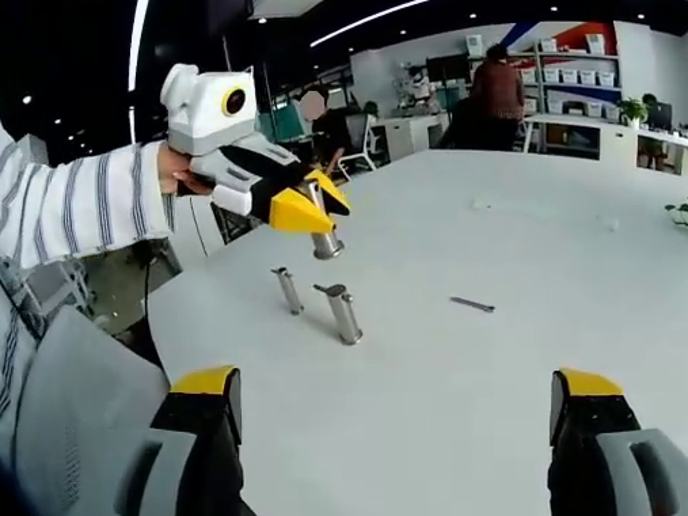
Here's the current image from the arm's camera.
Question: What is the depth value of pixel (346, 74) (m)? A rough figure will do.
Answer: Maybe 5.26 m.

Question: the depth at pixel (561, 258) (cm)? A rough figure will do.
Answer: It's 31 cm away.

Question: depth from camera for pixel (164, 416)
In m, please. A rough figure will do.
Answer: 0.07 m or so.

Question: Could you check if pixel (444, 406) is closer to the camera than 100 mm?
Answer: no

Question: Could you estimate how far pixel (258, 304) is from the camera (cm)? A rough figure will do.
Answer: About 40 cm.

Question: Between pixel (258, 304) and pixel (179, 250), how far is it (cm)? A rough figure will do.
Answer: Roughly 188 cm.

